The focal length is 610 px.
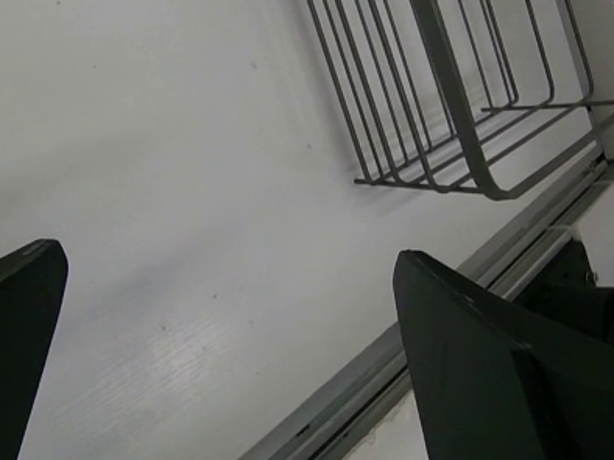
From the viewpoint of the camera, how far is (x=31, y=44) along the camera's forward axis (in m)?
0.27

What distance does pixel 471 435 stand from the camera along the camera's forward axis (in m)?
0.10

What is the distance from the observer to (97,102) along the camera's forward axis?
0.948 feet

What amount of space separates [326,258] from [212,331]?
9.5 centimetres

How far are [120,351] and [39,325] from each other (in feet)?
0.54

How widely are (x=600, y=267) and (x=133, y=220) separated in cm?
50.7

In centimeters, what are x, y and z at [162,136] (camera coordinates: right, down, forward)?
(-7.6, -4.9, 31.3)

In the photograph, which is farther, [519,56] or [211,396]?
[519,56]

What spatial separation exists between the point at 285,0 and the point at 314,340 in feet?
0.70

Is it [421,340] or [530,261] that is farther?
[530,261]

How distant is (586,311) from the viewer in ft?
1.66

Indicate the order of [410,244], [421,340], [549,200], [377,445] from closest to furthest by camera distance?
[421,340], [377,445], [410,244], [549,200]

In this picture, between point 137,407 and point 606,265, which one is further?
point 606,265

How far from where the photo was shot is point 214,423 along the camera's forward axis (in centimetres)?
32.6

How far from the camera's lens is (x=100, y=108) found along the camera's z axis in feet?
0.95

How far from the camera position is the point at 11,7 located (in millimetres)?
262

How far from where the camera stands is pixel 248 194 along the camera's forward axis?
35.0cm

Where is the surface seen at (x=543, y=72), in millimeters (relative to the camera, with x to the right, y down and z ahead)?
(227, -153, 603)

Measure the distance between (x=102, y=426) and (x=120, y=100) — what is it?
0.16 metres

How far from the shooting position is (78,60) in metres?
0.28

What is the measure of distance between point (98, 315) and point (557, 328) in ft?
0.76

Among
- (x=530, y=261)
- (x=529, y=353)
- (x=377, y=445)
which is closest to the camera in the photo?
(x=529, y=353)

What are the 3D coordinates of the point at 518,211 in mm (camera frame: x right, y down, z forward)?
(184, -17, 555)
